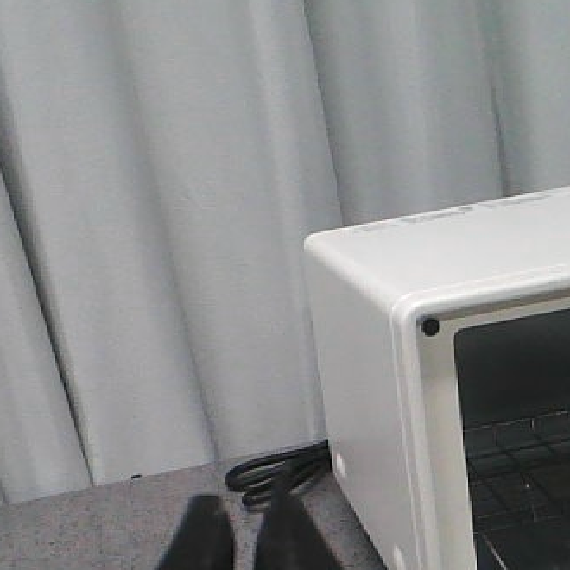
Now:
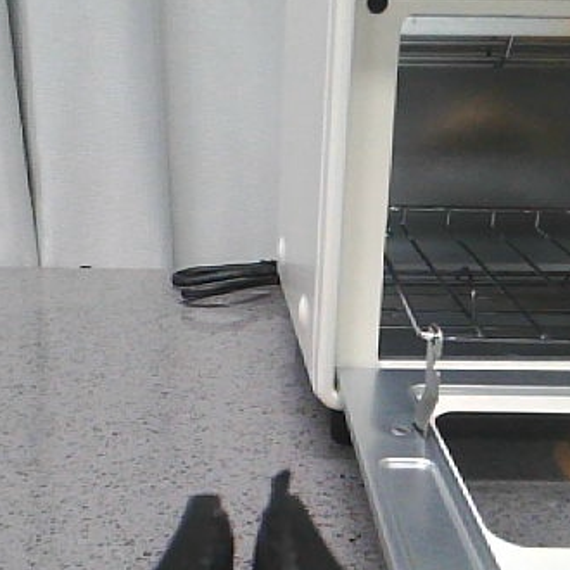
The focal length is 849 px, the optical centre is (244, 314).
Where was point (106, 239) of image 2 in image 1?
[149, 446]
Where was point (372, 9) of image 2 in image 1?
[427, 333]
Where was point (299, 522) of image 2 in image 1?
on the gripper
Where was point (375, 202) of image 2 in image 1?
[456, 478]
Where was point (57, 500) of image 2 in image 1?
out of view
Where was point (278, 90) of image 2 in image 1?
[283, 281]
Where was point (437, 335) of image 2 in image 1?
out of view
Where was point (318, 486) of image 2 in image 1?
out of view
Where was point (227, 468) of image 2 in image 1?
out of view
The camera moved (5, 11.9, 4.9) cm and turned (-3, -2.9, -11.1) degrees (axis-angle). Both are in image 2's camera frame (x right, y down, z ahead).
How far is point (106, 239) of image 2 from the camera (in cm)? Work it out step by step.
In image 1: (149, 446)
Lens distortion: small
With the camera's turn undone = (149, 446) rotated by (3, 2.9, 11.1) degrees = (173, 384)
Parallax in y = 384 - 239 = 145 px
Pixels from centre = 384 - 314 = 70 px
Depth = (focal length × move down - pixels from centre × move ahead) / parallax = (849 × 11.9 - 70 × 4.9) / 145 = (10103.1 - 343) / 145 = 9760.1 / 145 = 67.3 cm
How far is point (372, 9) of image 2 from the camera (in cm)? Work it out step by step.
In image 1: (427, 333)
Lens distortion: small
With the camera's turn undone = (427, 333) rotated by (3, 2.9, 11.1) degrees = (469, 328)
Parallax in y = 328 - 9 = 319 px
Pixels from centre = 328 - 314 = 14 px
Depth = (focal length × move down - pixels from centre × move ahead) / parallax = (849 × 11.9 - 14 × 4.9) / 319 = (10103.1 - 68.6) / 319 = 10034.5 / 319 = 31.5 cm
